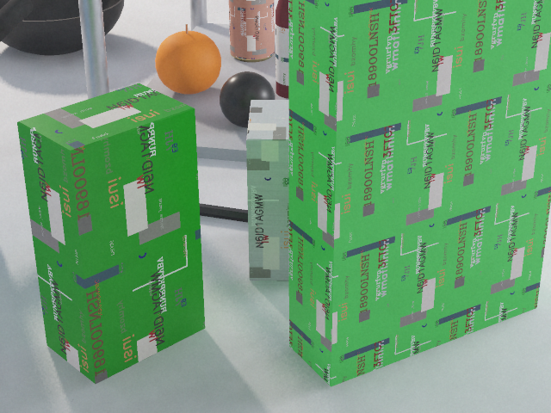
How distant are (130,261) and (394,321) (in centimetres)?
18.7

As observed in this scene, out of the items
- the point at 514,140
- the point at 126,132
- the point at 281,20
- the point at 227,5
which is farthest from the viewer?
the point at 227,5

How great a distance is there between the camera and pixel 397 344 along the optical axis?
749 mm

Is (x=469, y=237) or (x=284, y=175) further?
(x=284, y=175)

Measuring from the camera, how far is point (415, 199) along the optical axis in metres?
0.70

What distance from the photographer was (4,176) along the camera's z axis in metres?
1.02

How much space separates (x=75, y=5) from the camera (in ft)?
4.59

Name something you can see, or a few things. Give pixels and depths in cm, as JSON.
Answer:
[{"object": "box", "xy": [115, 226], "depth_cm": 69.8}, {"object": "ball", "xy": [242, 95], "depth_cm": 105.0}]

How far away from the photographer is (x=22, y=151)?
0.70m

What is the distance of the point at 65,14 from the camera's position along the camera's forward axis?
55.01 inches

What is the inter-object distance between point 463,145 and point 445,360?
0.16m

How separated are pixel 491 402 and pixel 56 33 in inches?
29.53

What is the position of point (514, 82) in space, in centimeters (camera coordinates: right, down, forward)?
(15.7, -8.2, 70.0)

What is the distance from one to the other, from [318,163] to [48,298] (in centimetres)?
22.2

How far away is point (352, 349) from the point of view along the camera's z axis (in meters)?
0.73

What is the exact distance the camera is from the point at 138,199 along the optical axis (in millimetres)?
703

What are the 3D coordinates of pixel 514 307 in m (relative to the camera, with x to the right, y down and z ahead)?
(0.180, 0.076, 0.800)

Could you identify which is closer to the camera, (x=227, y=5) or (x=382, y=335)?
(x=382, y=335)
